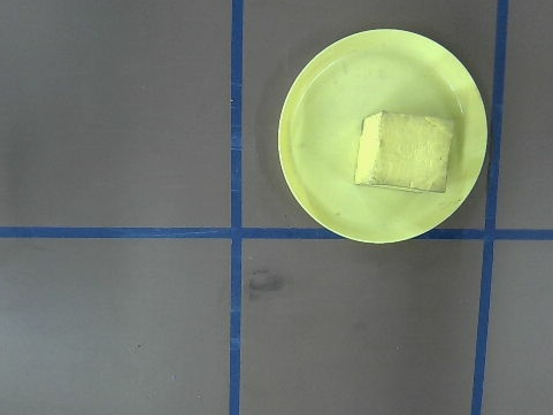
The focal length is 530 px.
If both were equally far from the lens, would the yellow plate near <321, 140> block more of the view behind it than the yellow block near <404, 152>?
Yes
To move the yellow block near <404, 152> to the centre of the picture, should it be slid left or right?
Left
